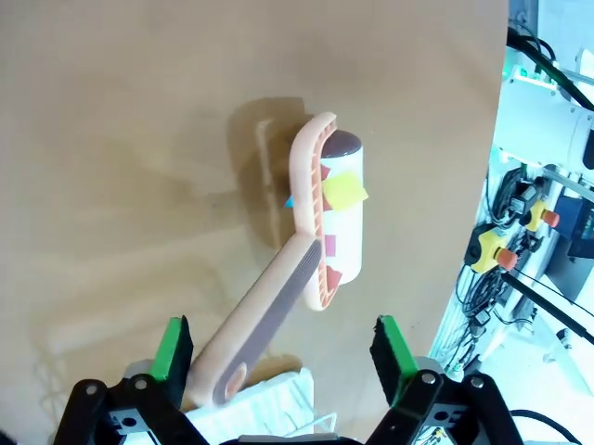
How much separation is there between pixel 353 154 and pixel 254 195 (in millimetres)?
70

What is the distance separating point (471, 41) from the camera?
0.801ft

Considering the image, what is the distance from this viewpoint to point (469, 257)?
0.680 m

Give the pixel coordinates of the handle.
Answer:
(256, 329)

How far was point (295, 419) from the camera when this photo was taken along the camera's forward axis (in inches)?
14.27

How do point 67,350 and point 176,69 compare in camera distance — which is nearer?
point 176,69

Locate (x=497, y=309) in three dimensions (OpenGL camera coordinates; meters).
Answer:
(0.726, -0.288, -1.049)

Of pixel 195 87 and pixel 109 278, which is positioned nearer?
pixel 195 87

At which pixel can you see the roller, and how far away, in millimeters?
(339,219), 199 millimeters

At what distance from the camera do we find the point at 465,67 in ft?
0.838

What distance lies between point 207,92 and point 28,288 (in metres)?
0.164

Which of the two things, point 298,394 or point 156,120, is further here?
point 298,394

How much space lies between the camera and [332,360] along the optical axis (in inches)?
15.05

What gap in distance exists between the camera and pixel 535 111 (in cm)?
43.0

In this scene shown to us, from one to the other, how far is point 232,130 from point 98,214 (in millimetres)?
91

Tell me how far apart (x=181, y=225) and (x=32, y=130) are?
0.352ft

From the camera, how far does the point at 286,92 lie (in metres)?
0.191

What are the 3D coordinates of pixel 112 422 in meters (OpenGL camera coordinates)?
(-0.058, -0.060, -0.082)

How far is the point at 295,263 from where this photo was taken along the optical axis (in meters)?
0.174
